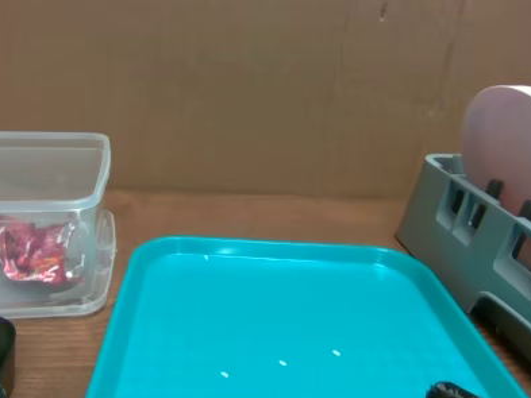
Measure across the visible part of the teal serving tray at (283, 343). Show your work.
Actual size ≈ 30.2 cm
Edge pixels: (97, 361), (499, 361)
Size in the image = 499 - 97 = 402 px
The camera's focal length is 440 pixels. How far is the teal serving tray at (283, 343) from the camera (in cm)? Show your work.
Distance = focal length * actual size / size in the image = 440 * 30.2 / 402 = 33.1 cm
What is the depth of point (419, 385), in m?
0.325
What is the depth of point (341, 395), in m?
0.311
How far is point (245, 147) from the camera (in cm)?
59.3
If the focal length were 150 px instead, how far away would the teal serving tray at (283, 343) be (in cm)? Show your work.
Distance = focal length * actual size / size in the image = 150 * 30.2 / 402 = 11.3 cm
